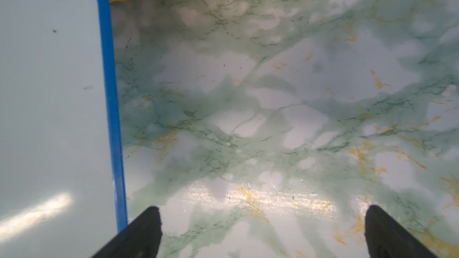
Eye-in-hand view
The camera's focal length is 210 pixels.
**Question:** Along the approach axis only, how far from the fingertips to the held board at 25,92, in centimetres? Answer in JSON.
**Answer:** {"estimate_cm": 3.7}

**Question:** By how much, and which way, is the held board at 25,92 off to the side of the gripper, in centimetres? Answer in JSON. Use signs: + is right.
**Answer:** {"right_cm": -12.2}

